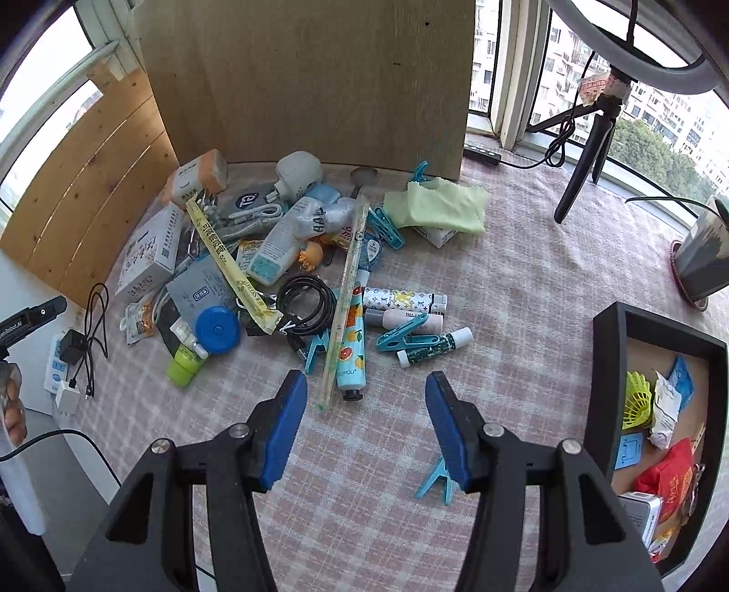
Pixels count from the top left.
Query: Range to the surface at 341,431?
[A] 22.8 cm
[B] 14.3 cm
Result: [A]
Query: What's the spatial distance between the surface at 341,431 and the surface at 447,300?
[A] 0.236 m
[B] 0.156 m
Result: [B]
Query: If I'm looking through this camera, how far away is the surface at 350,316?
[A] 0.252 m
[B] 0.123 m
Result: [A]
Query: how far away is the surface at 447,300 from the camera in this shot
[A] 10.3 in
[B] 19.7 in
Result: [A]
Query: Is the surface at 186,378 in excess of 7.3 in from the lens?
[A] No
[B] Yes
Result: [B]
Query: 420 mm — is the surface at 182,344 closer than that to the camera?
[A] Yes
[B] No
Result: [A]
